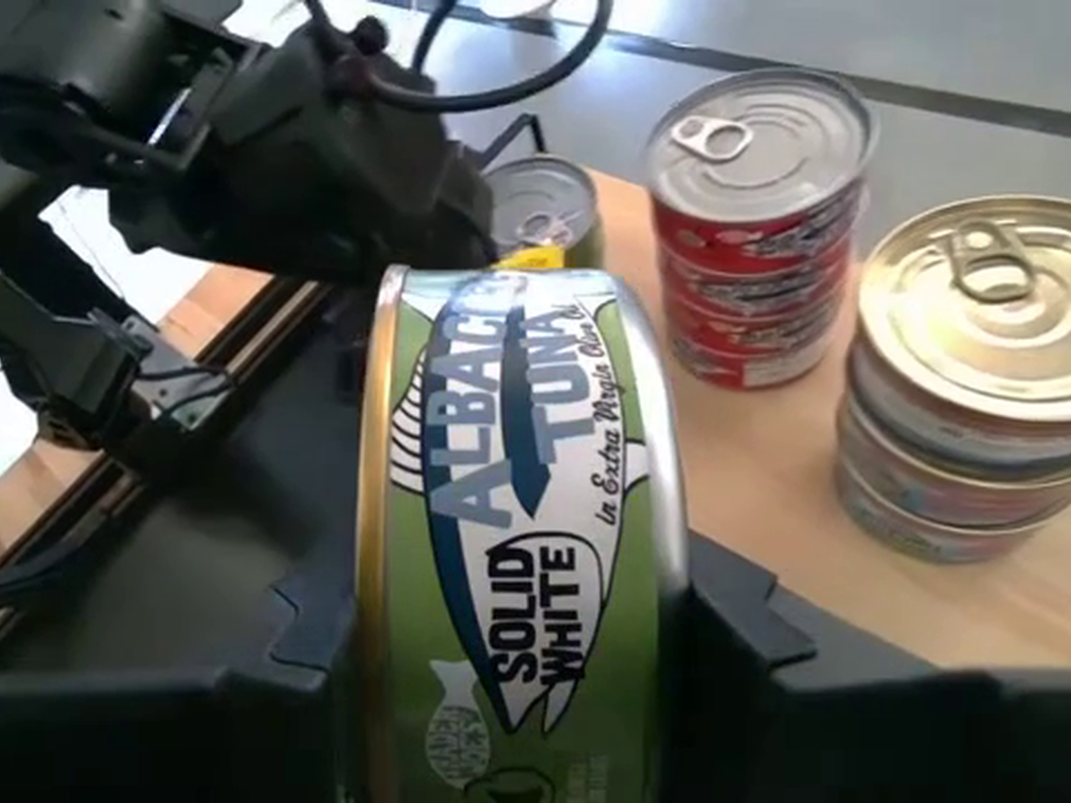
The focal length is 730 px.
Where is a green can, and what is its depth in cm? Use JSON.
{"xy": [545, 190], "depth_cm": 40.3}
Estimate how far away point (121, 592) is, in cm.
61.8
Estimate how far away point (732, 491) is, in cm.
34.5
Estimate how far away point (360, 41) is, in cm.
27.8
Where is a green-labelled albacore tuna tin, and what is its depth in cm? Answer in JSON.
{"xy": [520, 471], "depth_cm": 7.9}
